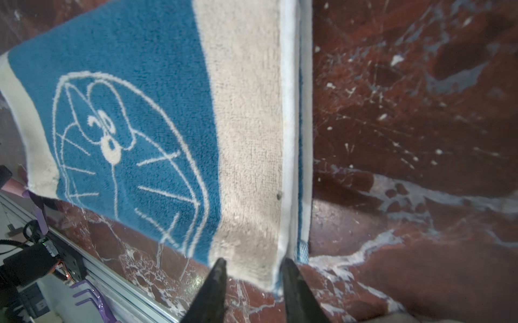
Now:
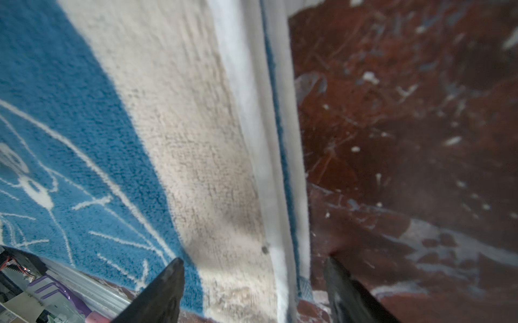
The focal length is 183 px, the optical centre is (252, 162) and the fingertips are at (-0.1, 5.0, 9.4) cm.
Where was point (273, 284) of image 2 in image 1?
[277, 235]
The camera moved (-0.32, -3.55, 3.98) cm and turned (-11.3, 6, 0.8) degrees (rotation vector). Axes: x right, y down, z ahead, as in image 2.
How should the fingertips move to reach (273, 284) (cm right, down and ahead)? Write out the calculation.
In image 1: (277, 235)
Lens distortion: small
With the camera's turn undone = (277, 235) rotated by (11.3, -6, -0.8) degrees = (257, 195)
Disparity in y = 195 − 284 = -89 px
Pixels from centre = 195 − 162 = 33 px
Depth = (focal length × move down − pixels from centre × move ahead) ÷ disparity = (183 × (-3.55) − 33 × 3.98) ÷ (-89) = (-649.65 − 131.34) ÷ (-89) = -780.99 ÷ (-89) = 8.8 cm
Right of the camera ≈ 1.0 cm
Down from the camera ≈ 5.5 cm
From the fingertips = (right, down, depth) − fingertips = (1.0, 5.5, 8.8) − (-0.1, 5.0, 9.4) = (1.1, 0.5, -0.6) cm
If I closed now, would that point be between the fingertips? yes
